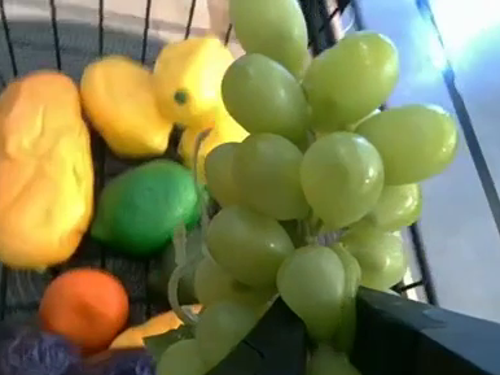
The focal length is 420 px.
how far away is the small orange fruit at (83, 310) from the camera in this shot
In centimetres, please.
The camera is 21 centimetres from the small orange fruit at (83, 310).

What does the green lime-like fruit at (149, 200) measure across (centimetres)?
That'd be about 6 centimetres.

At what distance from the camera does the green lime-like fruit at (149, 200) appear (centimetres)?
Roughly 24 centimetres.

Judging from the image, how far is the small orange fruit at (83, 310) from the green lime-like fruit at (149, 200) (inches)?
That's roughly 3 inches.

